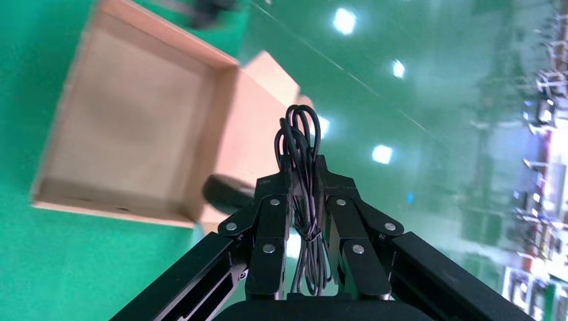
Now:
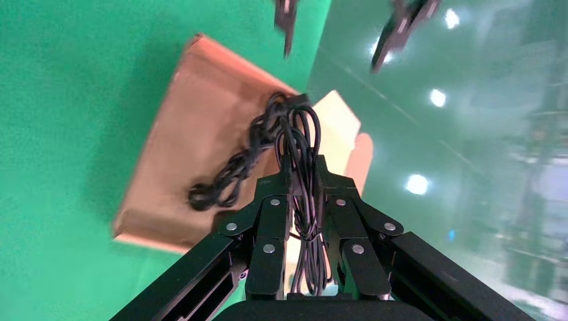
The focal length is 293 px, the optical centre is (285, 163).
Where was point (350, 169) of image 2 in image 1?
hidden
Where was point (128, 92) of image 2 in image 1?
[30, 52]
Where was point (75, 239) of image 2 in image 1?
out of view
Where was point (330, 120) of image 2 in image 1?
[264, 82]
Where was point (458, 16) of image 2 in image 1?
out of view
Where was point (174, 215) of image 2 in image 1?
[101, 180]
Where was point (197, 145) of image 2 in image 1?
[121, 109]
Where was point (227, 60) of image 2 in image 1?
[143, 18]
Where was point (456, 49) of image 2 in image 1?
[409, 19]
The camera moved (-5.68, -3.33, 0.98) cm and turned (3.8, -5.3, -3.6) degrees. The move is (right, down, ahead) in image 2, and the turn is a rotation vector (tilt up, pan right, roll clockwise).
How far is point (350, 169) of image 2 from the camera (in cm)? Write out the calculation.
Same point in image 1: hidden, so can't triangulate
Depth by eye ≈ 56.4 cm
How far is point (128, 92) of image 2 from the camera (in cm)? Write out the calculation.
Same point in image 1: (30, 52)
Lens distortion: small
Corrected for the turn = (30, 52) rotated by (-3.8, 5.3, 3.6) degrees = (85, 67)
Parallax in x = 85 − 128 = -43 px
Pixels from centre = 85 − 285 = -200 px
Depth = (focal length × move right − pixels from centre × move ahead) / parallax = (293 × (-5.68) − (-200) × 0.98) / (-43) = (-1664.24 − (-196)) / (-43) = -1468.24 / (-43) = 34.1 cm
